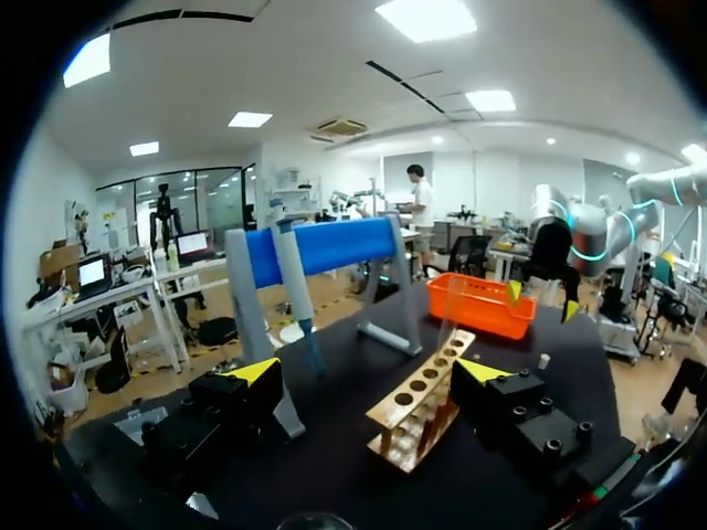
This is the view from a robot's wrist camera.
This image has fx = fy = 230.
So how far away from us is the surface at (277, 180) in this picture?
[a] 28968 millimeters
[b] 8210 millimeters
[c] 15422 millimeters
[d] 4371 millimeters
[d]

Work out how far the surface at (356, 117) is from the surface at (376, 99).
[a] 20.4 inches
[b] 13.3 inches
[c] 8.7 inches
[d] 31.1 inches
[d]

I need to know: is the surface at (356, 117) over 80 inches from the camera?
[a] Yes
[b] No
[a]

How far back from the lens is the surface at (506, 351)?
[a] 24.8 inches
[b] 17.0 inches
[b]

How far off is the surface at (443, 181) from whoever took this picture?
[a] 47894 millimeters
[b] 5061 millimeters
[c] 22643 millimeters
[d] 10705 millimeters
[b]

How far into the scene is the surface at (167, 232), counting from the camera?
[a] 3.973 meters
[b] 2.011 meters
[b]

